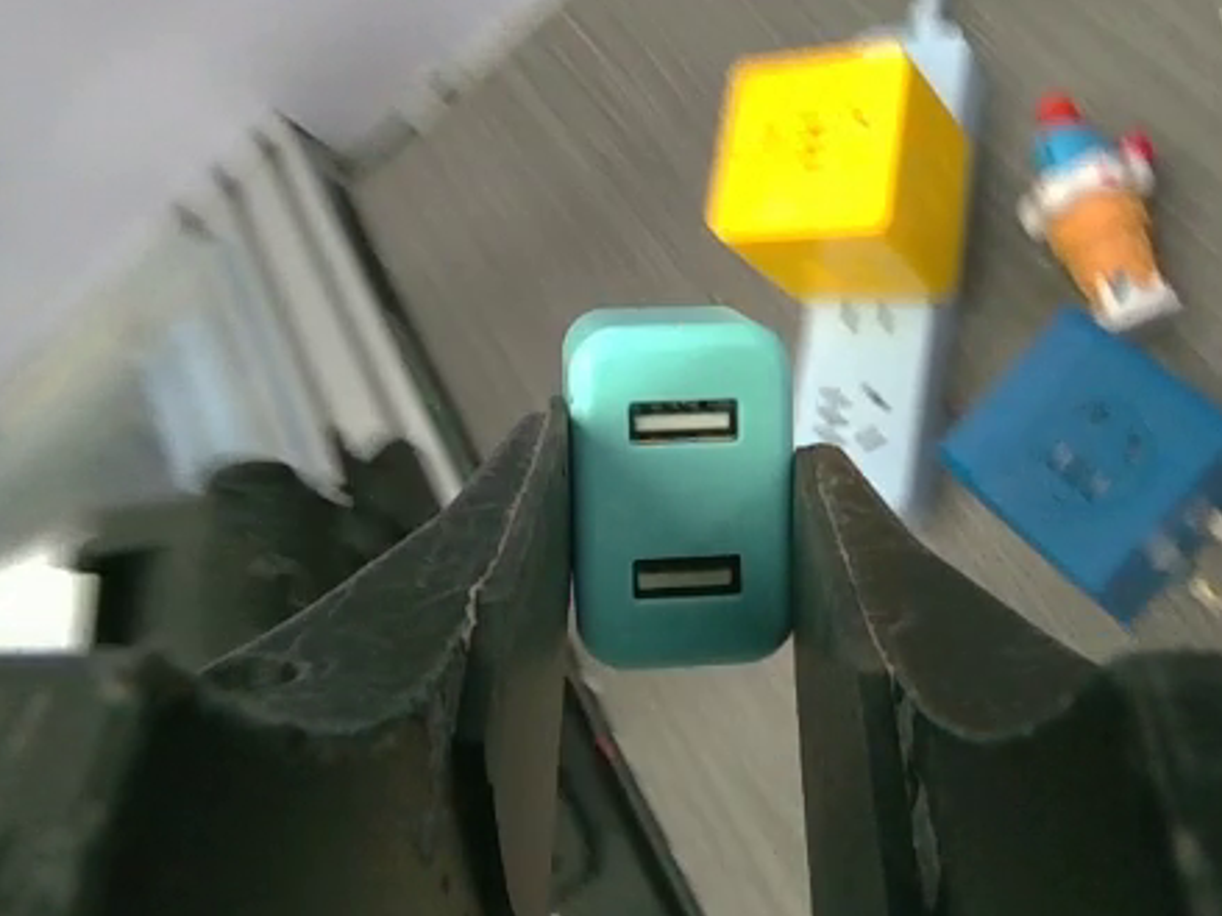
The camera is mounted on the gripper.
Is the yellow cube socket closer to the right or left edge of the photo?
right

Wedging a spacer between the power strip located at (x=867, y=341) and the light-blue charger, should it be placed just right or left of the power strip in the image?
left

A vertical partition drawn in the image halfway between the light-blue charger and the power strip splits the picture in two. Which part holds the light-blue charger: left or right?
left

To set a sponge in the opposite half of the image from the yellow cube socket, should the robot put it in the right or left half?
left

